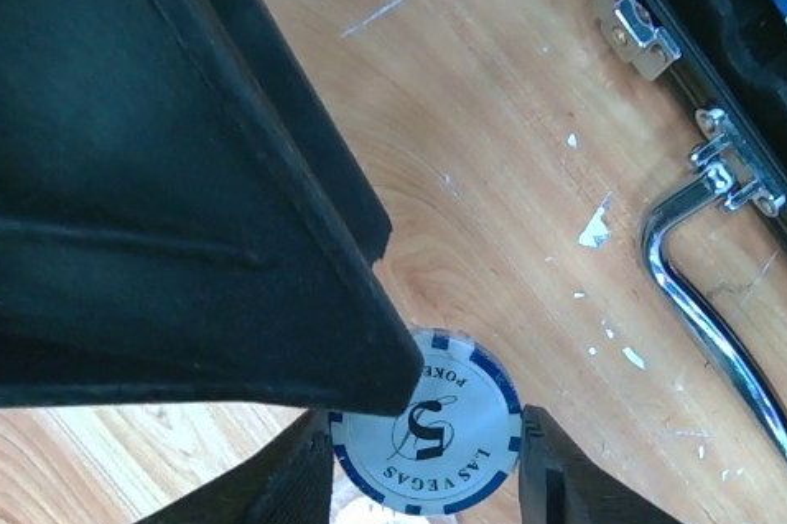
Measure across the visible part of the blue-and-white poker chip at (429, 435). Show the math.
Physical size: about 3.9 cm
Endpoints: (368, 495), (501, 367)
Size in pixels = sqrt((501 - 368)^2 + (495 - 367)^2) = 185 px
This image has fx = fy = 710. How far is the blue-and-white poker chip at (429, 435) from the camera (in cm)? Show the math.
Distance from the camera = focal length * physical size / size in pixels = 710 * 3.9 / 185 = 15.0 cm
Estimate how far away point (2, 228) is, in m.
0.081
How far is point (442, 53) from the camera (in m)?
0.215
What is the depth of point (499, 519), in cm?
23.1
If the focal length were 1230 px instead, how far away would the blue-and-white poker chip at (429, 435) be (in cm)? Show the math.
Distance from the camera = focal length * physical size / size in pixels = 1230 * 3.9 / 185 = 25.9 cm
